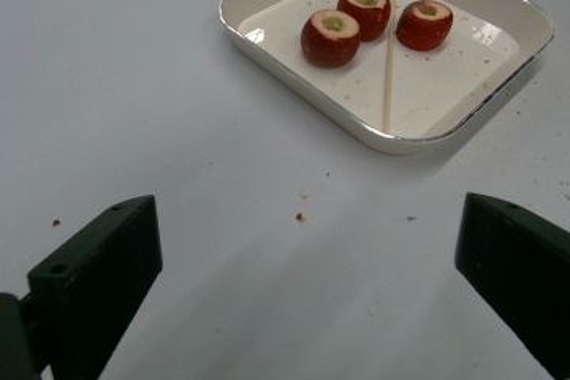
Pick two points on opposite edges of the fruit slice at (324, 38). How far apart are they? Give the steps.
True span: about 3.0 cm
Opposite edges: (301, 38), (360, 38)
Span in pixels = 360 - 301 = 59 px
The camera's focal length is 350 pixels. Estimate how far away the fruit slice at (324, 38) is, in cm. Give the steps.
Depth = focal length * true span / span in pixels = 350 * 3.0 / 59 = 17.8 cm
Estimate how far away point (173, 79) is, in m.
0.188
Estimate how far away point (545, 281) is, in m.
0.066
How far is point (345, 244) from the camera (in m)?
0.139
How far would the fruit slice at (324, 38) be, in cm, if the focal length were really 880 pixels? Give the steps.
Depth = focal length * true span / span in pixels = 880 * 3.0 / 59 = 44.7 cm
